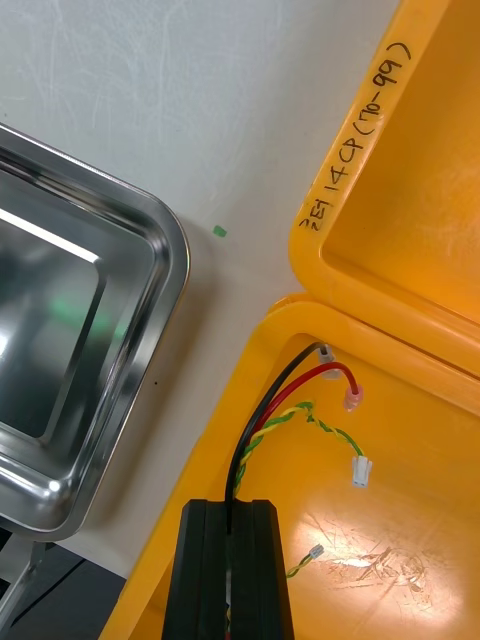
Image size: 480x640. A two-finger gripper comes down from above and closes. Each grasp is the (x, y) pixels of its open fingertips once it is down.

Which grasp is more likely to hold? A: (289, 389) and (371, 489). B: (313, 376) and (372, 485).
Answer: A

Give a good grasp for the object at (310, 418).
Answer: [[292, 388], [371, 487]]

